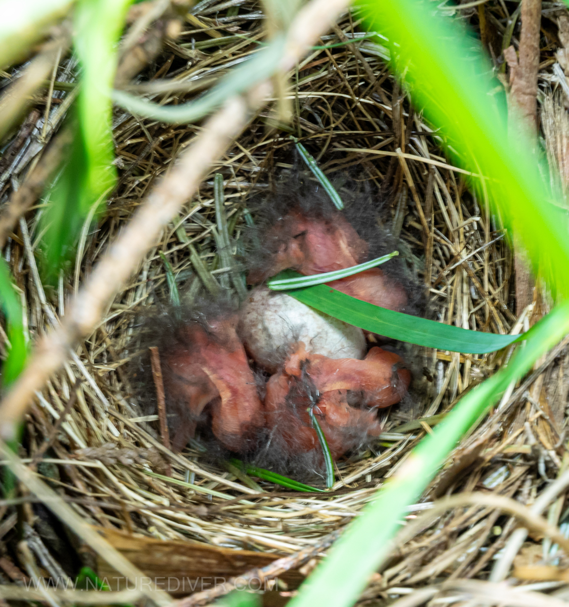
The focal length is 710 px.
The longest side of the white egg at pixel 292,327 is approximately 20 millimeters.
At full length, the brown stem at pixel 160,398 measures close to 19 millimeters.
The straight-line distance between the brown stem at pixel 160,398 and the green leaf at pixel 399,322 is 37 millimeters.
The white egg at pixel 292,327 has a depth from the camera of 109 millimeters.
